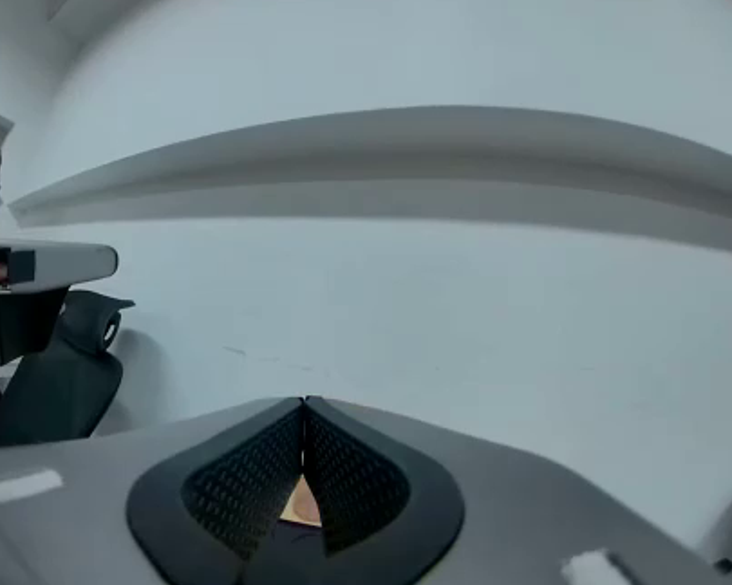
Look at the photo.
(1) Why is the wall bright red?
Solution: The wall isn't red; it's a pale bluish white.
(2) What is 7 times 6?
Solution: 7 times 6 is 42.
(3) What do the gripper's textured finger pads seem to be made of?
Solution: They seem to be made of black rubber or a similar soft plastic.
(4) farther from camera: the white wall seen at 450,33 or point 125,152?
Solution: Point 125,152
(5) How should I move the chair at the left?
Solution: Grip its frame and roll or slide it gently.
